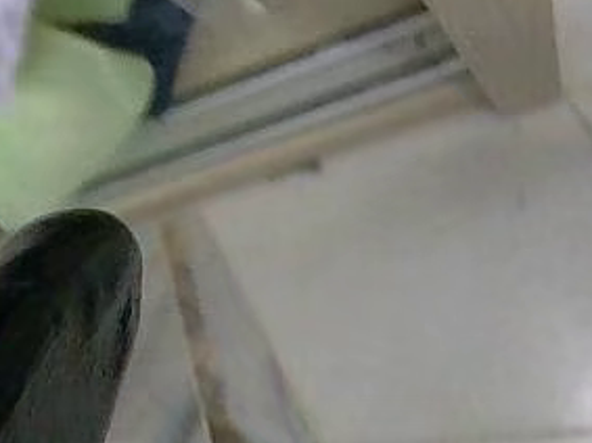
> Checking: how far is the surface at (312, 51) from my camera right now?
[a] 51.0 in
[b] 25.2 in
b
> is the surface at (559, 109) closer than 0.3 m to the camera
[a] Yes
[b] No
b
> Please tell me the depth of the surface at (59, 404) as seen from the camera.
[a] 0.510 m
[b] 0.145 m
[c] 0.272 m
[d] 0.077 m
d
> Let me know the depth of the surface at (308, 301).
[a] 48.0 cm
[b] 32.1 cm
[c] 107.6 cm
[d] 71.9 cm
d
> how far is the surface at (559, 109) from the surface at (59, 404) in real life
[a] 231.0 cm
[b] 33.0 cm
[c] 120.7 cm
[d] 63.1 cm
d
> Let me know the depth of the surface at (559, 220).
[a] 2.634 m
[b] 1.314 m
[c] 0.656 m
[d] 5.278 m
c
